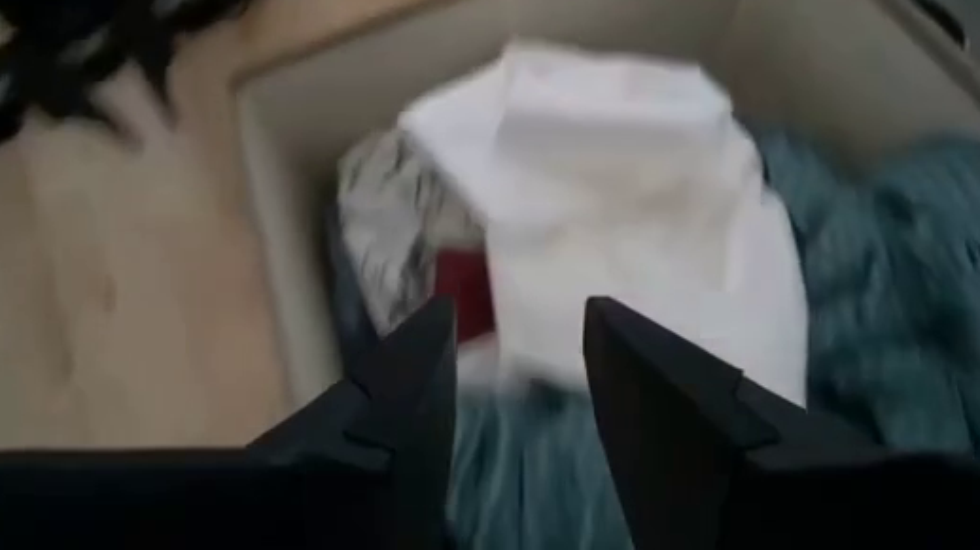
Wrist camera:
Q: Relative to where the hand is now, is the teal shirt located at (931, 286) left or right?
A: right
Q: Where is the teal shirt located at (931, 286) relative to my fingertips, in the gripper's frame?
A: right 6.6 inches, down 2.0 inches, forward 4.5 inches
